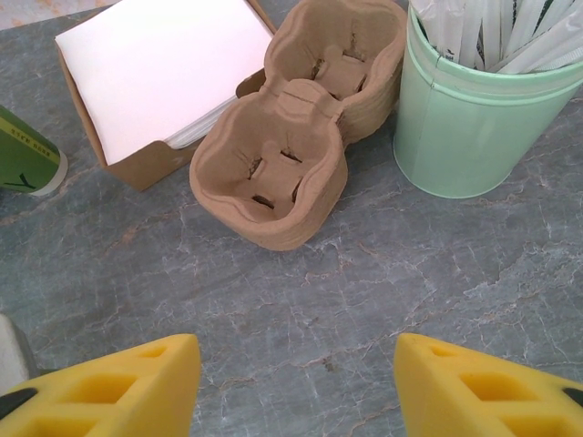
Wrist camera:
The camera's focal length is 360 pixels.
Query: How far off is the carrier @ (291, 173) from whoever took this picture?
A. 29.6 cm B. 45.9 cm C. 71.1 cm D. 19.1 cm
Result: A
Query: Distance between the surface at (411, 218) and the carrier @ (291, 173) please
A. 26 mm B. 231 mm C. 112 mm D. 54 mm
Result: C
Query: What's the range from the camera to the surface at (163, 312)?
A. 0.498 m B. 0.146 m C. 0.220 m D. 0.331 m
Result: D
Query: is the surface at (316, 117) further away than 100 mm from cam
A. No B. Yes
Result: B
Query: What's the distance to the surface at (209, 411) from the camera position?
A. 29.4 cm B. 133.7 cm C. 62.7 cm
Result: A
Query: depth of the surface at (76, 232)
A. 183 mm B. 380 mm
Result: B
